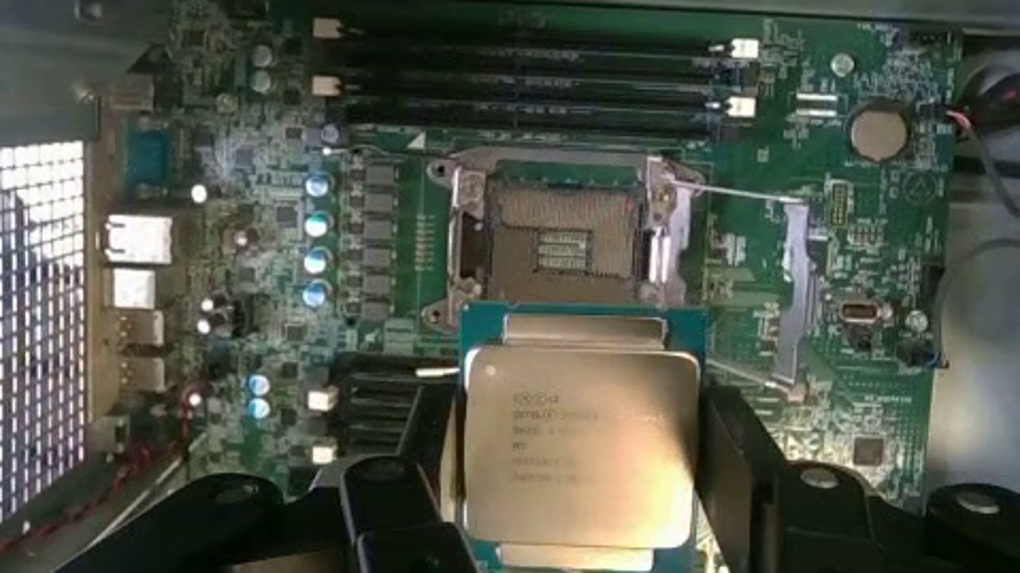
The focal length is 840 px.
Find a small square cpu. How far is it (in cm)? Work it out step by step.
Pixel: (580, 393)
Edges: (575, 567), (584, 307)
Size in pixels = sqrt((584 - 575)**2 + (567 - 307)**2) = 260 px
True size ~ 4.3 cm
Distance from the camera = focal length * true size / size in pixels = 840 * 4.3 / 260 = 13.9 cm
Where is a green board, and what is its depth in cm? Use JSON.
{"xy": [239, 137], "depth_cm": 32.1}
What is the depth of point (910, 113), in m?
0.31
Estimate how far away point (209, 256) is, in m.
0.32
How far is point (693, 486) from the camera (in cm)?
13.9
